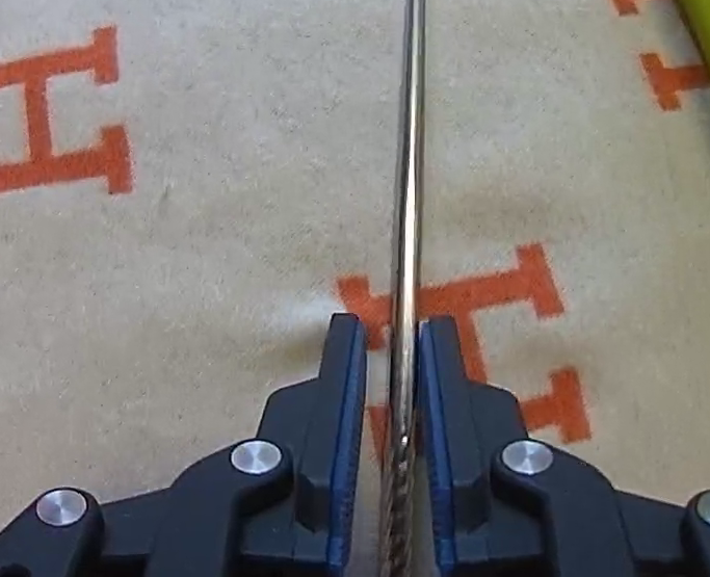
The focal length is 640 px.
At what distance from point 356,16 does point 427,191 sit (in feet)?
0.16

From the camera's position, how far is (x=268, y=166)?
139mm

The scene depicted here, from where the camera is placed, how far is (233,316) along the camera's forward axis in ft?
0.44

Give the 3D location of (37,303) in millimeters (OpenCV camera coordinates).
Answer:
(-72, 6, 134)

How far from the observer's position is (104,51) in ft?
0.47

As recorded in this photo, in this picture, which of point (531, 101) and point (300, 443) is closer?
point (300, 443)

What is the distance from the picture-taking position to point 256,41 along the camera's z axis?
14.4 centimetres

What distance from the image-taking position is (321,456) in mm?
88

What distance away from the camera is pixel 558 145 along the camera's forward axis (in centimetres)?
14.1

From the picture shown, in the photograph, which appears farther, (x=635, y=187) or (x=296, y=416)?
(x=635, y=187)

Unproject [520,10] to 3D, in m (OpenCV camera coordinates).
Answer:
(0.042, -0.069, 0.146)

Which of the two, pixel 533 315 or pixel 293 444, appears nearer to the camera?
pixel 293 444

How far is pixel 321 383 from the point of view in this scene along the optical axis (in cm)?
10.4

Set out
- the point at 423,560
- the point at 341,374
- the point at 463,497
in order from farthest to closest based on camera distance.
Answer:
the point at 423,560, the point at 341,374, the point at 463,497

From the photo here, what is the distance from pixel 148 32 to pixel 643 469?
15.7cm

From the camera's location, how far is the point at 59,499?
7.6 cm

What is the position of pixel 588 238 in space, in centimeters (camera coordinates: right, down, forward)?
(5.3, -1.0, 13.8)

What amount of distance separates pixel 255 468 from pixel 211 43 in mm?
104

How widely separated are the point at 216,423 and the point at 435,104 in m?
0.09

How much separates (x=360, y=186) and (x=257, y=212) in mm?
23

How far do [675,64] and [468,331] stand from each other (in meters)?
0.09

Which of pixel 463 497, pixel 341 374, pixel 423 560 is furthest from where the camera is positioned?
pixel 423 560

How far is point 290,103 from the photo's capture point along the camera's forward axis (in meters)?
0.14
